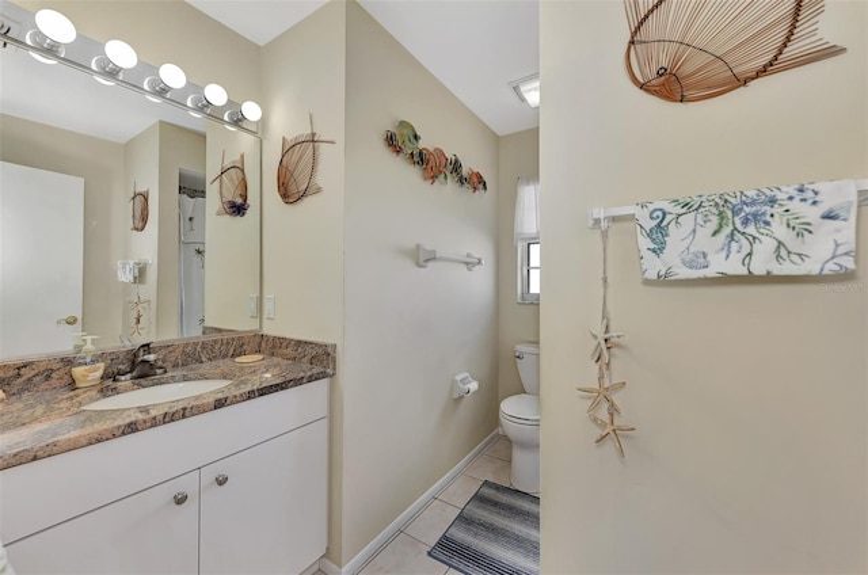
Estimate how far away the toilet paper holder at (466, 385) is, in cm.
211.5
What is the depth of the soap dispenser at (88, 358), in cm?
117.3
